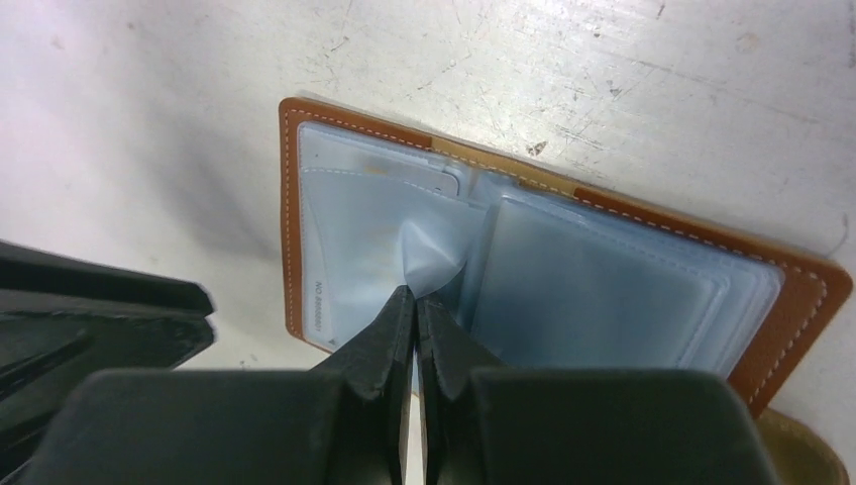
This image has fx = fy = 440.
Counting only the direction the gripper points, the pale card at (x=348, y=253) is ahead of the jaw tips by 1.7 cm.
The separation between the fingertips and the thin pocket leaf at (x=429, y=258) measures 1.8 cm.
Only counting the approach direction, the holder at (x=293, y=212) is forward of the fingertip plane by 3.4 cm.
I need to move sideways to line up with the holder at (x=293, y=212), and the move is 4.7 cm to the left.
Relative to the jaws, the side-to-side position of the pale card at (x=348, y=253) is 2.4 cm to the left.
